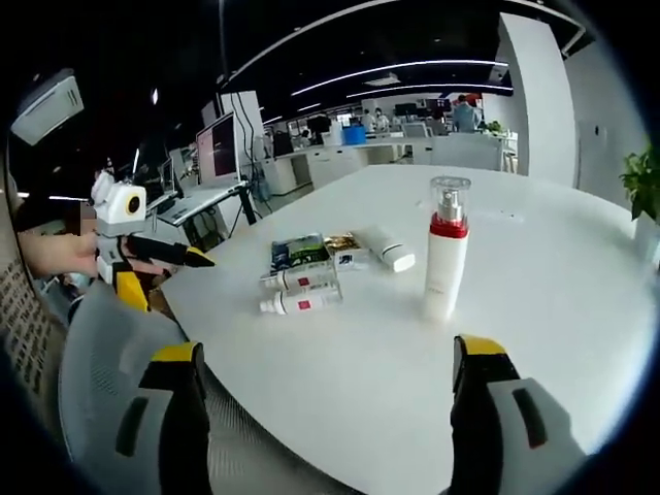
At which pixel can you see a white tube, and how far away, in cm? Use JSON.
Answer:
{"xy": [385, 249], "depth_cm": 34.5}

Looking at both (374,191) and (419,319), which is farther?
(374,191)

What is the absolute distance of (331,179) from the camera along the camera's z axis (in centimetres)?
293.4

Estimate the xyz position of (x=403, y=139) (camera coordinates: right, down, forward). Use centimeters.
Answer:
(102.6, -145.8, 258.7)

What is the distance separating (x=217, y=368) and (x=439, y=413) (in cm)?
26.1

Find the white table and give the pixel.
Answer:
[557, 268]

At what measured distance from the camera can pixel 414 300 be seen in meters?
0.27

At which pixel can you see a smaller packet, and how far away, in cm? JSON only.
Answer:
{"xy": [345, 248], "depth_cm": 42.3}

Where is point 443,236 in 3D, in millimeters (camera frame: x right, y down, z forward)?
(104, -9, 177)

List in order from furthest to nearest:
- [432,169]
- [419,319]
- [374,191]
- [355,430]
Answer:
1. [432,169]
2. [374,191]
3. [419,319]
4. [355,430]

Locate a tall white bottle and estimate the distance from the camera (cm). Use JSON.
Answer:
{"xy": [447, 253], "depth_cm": 18.1}

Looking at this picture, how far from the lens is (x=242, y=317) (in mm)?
304

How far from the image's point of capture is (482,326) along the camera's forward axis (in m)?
0.20

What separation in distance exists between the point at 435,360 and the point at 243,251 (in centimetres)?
46.8

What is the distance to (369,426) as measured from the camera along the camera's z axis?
14.2 centimetres

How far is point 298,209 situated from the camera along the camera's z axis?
69.7 centimetres

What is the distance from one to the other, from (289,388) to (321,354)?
0.182 feet

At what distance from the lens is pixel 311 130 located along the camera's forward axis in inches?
146.79

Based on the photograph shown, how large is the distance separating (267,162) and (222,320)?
3.75 metres

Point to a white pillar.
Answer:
(536, 93)

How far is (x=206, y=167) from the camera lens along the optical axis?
0.72 metres

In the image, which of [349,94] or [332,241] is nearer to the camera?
[332,241]
